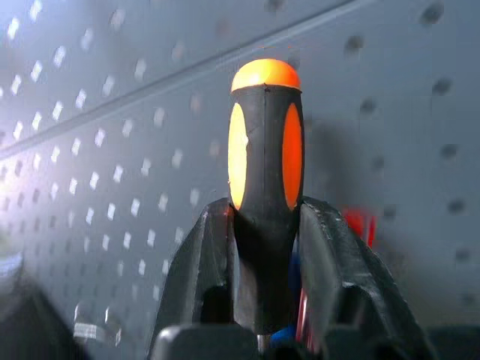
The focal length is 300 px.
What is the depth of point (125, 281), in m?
0.20
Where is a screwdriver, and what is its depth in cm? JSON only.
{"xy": [265, 131], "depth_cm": 8.4}
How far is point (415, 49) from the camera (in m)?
0.11
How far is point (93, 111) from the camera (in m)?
0.17
